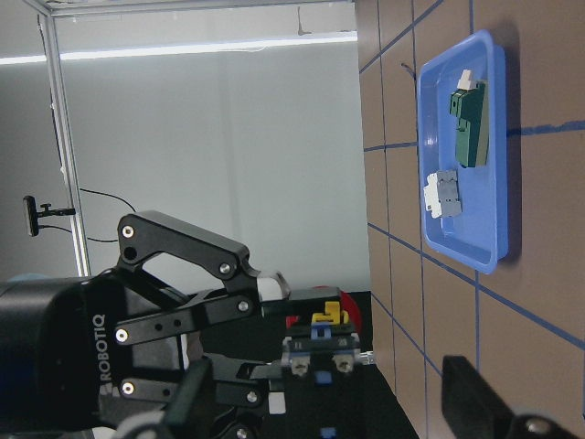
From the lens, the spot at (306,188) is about 245.3 cm away.
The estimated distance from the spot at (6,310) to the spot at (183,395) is 11.6 cm.
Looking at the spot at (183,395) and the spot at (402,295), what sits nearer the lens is the spot at (183,395).
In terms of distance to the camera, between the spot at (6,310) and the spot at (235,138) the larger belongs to the spot at (235,138).
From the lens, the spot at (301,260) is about 250.9 cm away.
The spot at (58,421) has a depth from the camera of 18.7 cm.
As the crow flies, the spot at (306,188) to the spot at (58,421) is 228.8 cm.
